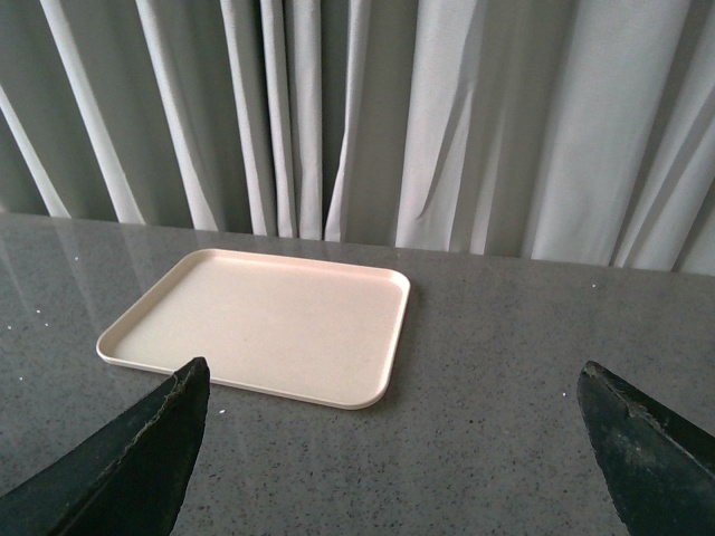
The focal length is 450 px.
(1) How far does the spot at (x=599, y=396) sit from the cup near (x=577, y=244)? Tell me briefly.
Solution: This photo doesn't show any cup.
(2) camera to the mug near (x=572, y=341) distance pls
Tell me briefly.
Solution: I can't spot any mug.
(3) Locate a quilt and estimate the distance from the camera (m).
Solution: No quilt in view, so I can't say.
